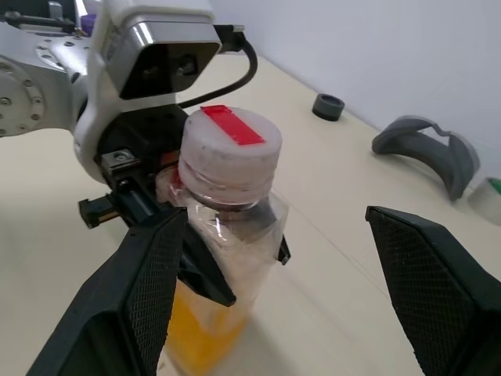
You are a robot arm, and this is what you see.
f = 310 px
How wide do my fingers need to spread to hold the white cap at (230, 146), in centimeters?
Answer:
The physical width of the white cap at (230, 146) comes out to 3.9 centimeters.
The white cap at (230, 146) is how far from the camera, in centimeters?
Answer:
From the lens, the white cap at (230, 146) is about 10.9 centimeters away.
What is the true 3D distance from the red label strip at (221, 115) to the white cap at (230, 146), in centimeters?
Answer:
The red label strip at (221, 115) and the white cap at (230, 146) are 2.9 centimeters apart.
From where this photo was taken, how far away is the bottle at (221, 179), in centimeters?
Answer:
Looking through the camera, the bottle at (221, 179) is about 11.3 centimeters away.
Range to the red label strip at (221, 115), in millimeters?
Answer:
The estimated depth of the red label strip at (221, 115) from the camera is 133 millimeters.
